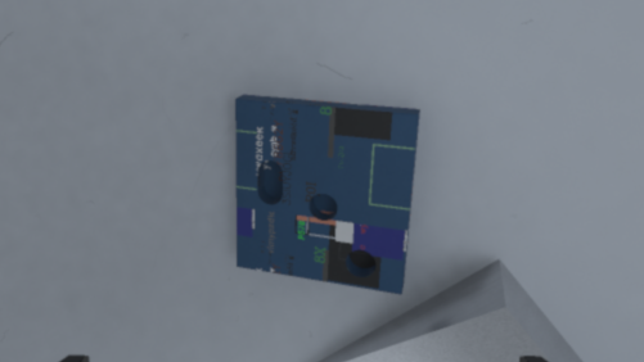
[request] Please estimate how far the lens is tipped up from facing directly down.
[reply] Approx. 24 deg.
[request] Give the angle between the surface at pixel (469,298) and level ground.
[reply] Approx. 90 deg.
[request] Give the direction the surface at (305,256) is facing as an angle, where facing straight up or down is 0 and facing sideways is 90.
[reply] Approx. 0 deg.
